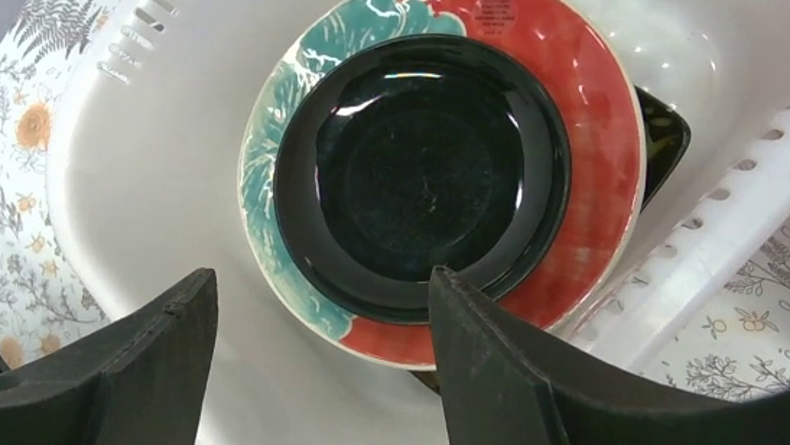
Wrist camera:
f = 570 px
> Quick one: lateral offset from the jaws to the dark round plate located at x=422, y=158? Answer in a sentence.
I'd say 2.0 in right.
> Along the gripper's forward direction, how far do the fingertips have left to the dark round plate located at x=422, y=158? Tell me briefly.
Approx. 5.1 in.
